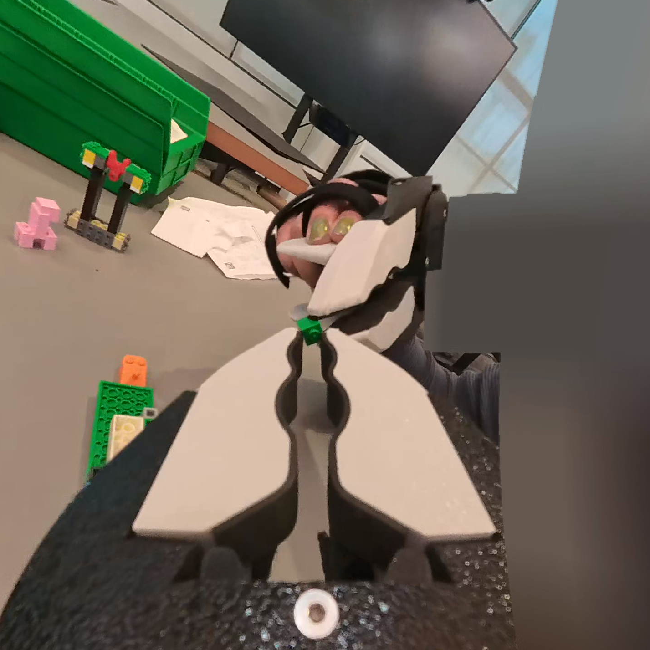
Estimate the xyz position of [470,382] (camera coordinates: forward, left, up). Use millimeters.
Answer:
(416, -164, -68)

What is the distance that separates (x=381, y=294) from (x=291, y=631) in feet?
0.541

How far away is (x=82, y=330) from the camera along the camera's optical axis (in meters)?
0.263

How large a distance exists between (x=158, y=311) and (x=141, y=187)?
0.112m

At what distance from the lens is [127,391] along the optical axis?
0.229m

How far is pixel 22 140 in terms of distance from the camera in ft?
1.387

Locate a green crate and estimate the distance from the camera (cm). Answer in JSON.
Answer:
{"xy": [64, 63], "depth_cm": 38.5}

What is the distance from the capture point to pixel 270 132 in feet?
3.360

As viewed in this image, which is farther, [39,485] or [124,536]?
[39,485]

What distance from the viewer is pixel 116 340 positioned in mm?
276

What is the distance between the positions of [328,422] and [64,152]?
0.426 m

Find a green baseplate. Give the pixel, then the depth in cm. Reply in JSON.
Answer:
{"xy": [116, 399], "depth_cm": 21.9}

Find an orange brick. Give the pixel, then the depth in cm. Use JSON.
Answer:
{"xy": [134, 371], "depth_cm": 24.8}

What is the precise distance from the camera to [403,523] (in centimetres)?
6.3

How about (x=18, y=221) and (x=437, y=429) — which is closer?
(x=437, y=429)

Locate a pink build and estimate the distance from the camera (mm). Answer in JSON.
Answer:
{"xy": [38, 224], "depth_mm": 293}

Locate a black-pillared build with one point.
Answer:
(109, 200)

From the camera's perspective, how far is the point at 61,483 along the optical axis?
0.583 ft

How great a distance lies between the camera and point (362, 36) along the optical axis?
244.5cm

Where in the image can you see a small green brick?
(310, 332)

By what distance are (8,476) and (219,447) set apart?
167mm

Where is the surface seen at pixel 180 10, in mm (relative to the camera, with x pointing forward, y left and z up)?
(3245, 1193, 2548)

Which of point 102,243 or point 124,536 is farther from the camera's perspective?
point 102,243
